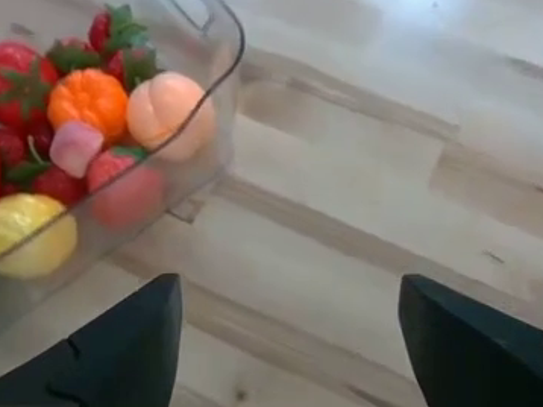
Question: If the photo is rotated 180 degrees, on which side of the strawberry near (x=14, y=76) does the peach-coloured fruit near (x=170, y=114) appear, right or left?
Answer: left

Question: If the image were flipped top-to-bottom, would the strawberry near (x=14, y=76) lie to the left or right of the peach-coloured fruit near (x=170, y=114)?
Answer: left

